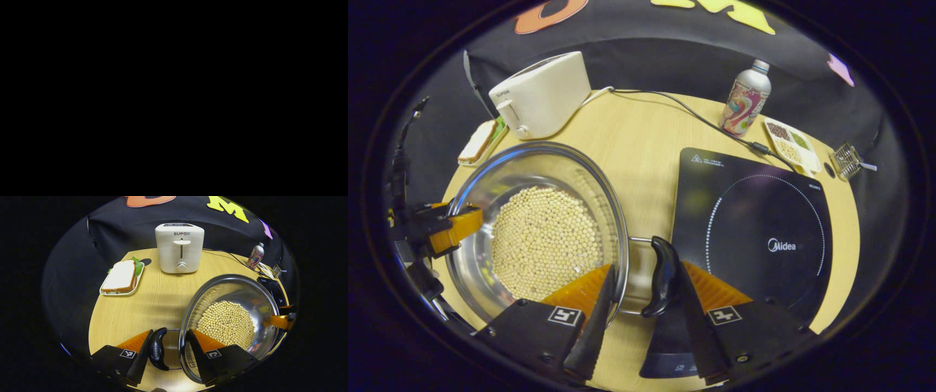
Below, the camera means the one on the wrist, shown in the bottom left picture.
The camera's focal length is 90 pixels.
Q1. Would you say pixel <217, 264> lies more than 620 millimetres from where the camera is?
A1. No.

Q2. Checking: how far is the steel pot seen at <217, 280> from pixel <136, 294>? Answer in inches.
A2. Roughly 7.9 inches.

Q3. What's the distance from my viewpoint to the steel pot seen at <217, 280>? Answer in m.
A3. Roughly 0.148 metres.

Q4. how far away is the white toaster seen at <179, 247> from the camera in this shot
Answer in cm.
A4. Roughly 17.8 centimetres.

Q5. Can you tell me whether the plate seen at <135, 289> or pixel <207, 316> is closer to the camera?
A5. Pixel <207, 316>.

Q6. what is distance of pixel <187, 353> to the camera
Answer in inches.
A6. Roughly 3.8 inches.

